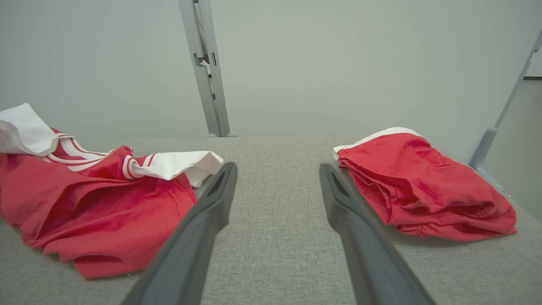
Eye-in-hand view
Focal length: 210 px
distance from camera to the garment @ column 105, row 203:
9.4 in.
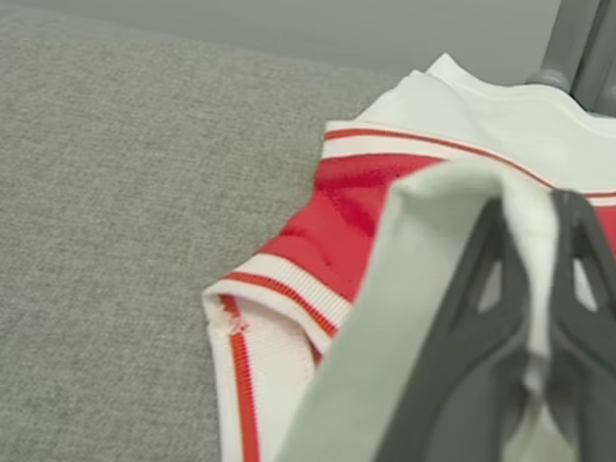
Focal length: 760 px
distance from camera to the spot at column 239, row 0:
23.6 in.
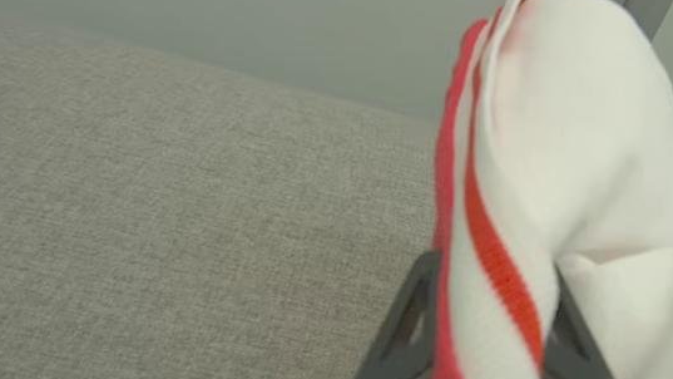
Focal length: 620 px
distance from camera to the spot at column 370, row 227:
9.2 in.
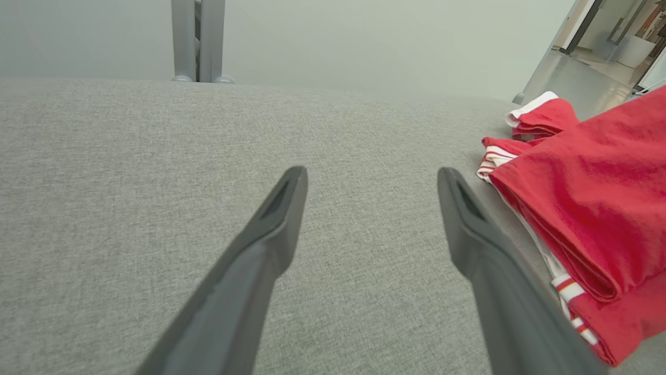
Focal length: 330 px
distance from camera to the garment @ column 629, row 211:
7.9 in.
